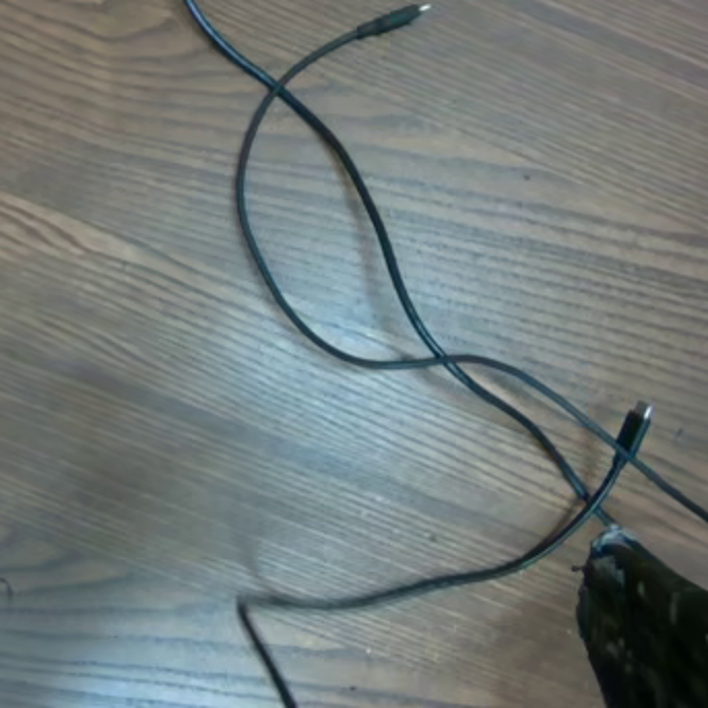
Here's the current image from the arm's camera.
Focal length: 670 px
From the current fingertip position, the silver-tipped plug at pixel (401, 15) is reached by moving 7.8 centimetres to the right, 7.0 centimetres up and 34.3 centimetres forward.
